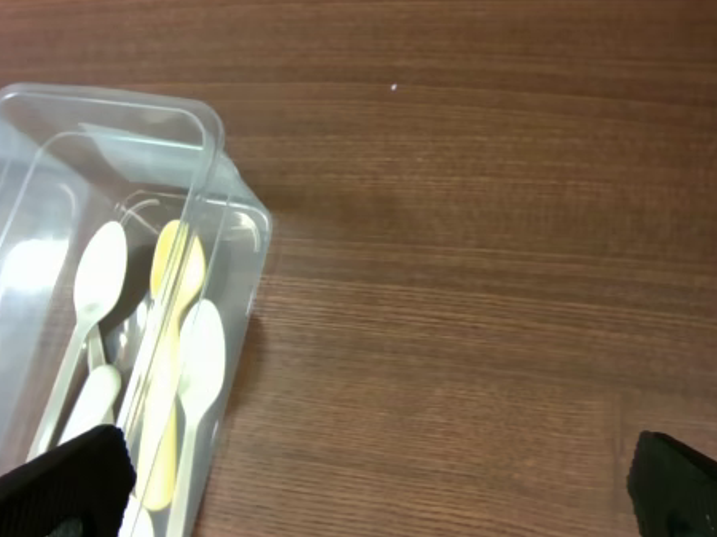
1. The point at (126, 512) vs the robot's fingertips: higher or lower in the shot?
In the shot, the point at (126, 512) appears lower than the robot's fingertips.
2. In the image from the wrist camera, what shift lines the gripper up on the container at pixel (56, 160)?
To point right at the container at pixel (56, 160), I need to shift 18.5 centimetres left and 0.4 centimetres up.
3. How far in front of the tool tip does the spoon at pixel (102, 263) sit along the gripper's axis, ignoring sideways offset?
Along the gripper's pointing direction, the spoon at pixel (102, 263) lies ahead of the fingertips by 20.2 centimetres.
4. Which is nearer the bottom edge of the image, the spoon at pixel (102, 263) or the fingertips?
The fingertips are closer to the bottom edge than the spoon at pixel (102, 263).
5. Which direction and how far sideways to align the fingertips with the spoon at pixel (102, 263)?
The lateral move that lines the hand up with the spoon at pixel (102, 263) is 16.4 centimetres left.
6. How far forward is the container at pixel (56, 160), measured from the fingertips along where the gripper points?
Depth-wise, along the approach, the container at pixel (56, 160) lies in front of the fingers by 21.6 centimetres.
